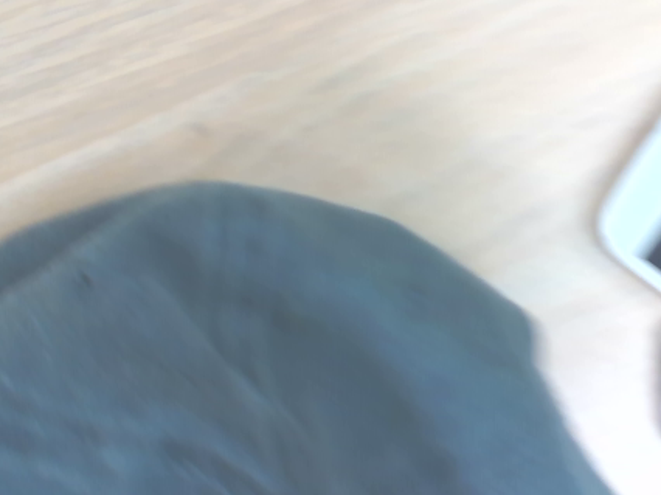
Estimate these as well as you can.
In this image, the depth of the spot at pixel x=145, y=134 is roughly 262 millimetres.
The z-distance from the camera to the spot at pixel x=118, y=204 is 257 millimetres.
Measured in 3D, the distance from the spot at pixel x=615, y=236 to the spot at pixel x=410, y=109 is 67 millimetres.
From the spot at pixel x=118, y=204 to the spot at pixel x=145, y=134 it is 21 millimetres.
Measured from the camera, the spot at pixel x=289, y=86 is 261 millimetres away.
From the viewpoint of this photo, the spot at pixel x=410, y=109 is 260 millimetres away.
Along the camera's viewing axis, the spot at pixel x=368, y=165 is 261 millimetres out.
The spot at pixel x=289, y=86 and the spot at pixel x=368, y=165 are 31 millimetres apart.
